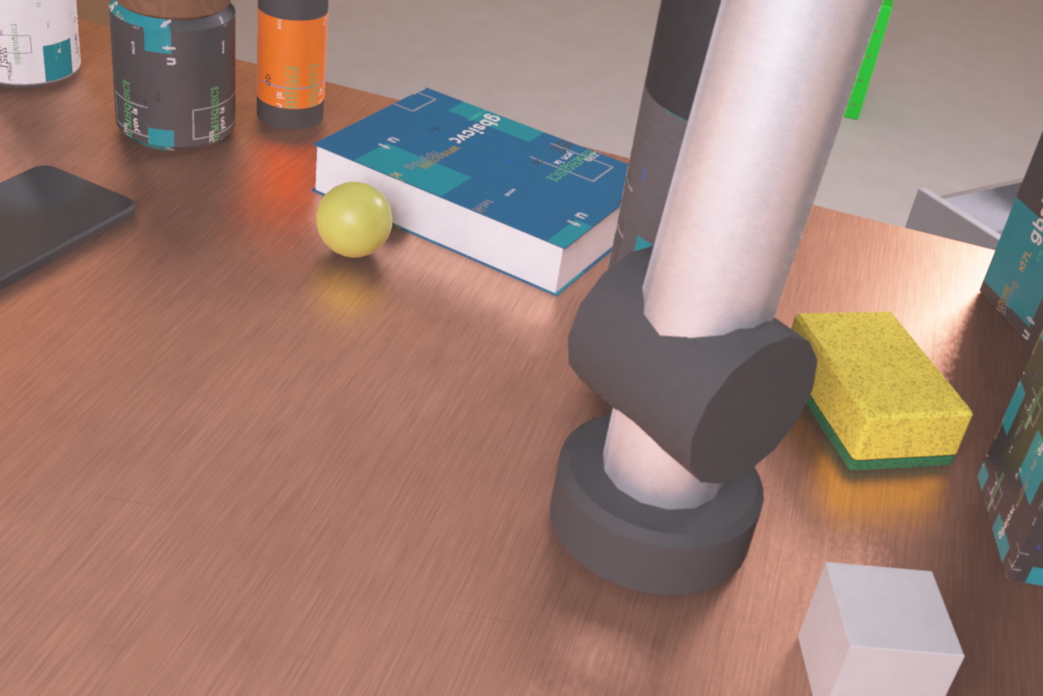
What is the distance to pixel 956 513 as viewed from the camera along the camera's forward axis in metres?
0.607

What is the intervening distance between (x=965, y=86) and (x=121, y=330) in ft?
8.323

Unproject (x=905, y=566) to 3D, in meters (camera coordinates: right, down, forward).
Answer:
(0.174, 0.099, 0.571)

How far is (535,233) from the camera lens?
0.710 m

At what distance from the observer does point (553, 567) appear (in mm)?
541

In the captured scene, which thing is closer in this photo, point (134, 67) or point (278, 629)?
point (278, 629)

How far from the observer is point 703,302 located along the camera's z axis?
1.555 feet

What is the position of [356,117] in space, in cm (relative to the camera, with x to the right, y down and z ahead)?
(-11.4, -16.0, 87.5)

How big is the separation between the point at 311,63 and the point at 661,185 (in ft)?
1.099

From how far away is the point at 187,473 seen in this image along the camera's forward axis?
56.0cm

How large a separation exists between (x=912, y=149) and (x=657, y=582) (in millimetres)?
2140

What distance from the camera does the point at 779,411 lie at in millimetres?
508

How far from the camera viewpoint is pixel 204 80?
2.551 ft

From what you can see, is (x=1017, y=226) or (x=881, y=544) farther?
(x=1017, y=226)

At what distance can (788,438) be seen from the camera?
63.8 centimetres

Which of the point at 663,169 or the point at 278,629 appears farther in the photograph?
the point at 663,169

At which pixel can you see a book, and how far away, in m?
(483, 186), 0.748 m

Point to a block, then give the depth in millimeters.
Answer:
(878, 634), 473 millimeters

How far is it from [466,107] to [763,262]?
411 mm
